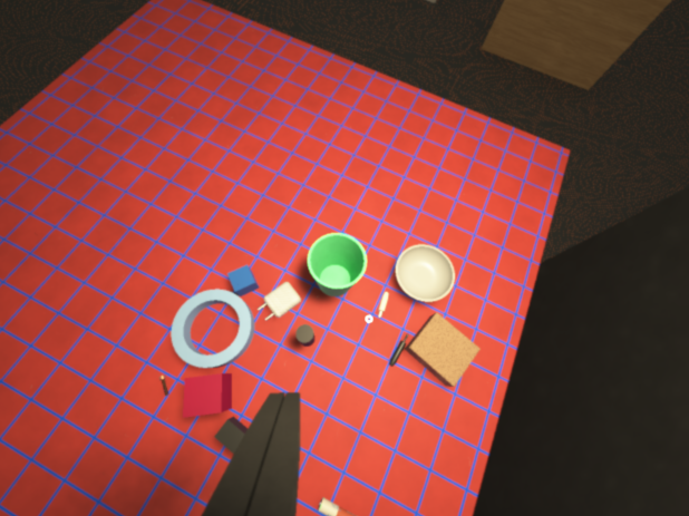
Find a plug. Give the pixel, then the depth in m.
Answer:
(281, 300), 0.449 m

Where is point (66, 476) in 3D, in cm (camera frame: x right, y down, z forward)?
(-34.3, 26.9, 37.3)

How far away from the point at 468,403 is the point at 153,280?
1.641 ft

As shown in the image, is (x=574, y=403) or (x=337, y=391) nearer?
(x=337, y=391)

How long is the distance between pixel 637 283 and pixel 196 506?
816mm

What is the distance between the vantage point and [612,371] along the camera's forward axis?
55.0cm

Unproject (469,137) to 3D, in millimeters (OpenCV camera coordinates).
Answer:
(247, -238, 604)

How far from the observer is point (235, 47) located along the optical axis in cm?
65.2

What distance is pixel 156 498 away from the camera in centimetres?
37.1

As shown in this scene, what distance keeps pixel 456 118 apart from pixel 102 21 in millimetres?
2492

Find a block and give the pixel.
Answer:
(207, 395)

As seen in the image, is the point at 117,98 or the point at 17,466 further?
the point at 117,98

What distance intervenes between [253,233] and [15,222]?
1.227 ft

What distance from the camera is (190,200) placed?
1.698ft

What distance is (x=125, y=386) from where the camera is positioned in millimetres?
412

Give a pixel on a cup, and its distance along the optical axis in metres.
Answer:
[337, 263], 0.483 metres

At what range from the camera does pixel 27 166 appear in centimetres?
52.1

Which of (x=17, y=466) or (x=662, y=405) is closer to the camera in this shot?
(x=17, y=466)

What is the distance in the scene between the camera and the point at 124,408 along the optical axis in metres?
0.403

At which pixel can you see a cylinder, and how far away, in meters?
[306, 334], 0.389 meters

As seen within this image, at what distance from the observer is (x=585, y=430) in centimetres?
54.6
